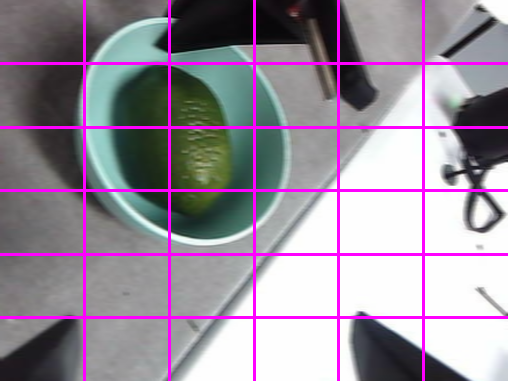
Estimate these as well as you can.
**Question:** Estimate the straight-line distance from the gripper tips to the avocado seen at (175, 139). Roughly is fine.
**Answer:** 156 millimeters

